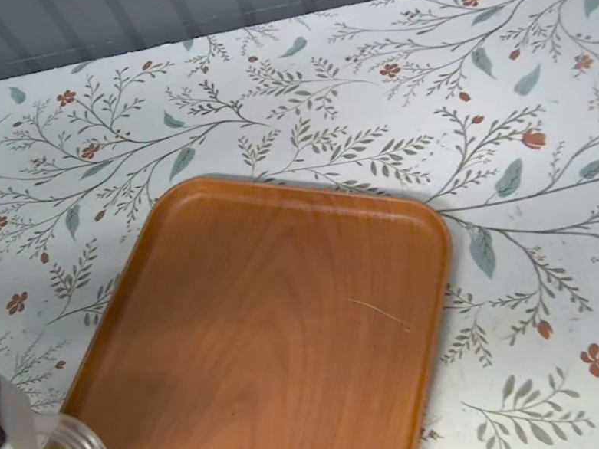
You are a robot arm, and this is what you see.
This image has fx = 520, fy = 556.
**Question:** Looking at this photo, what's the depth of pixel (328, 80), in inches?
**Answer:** about 17.1 inches

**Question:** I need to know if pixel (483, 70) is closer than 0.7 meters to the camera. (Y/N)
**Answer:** Y

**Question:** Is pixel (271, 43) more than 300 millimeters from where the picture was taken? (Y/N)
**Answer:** Y

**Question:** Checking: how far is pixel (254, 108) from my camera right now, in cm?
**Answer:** about 44.3 centimeters

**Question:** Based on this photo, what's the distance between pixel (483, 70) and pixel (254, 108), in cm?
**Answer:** about 18.4 centimeters

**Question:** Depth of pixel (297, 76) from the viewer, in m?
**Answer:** about 0.448 meters

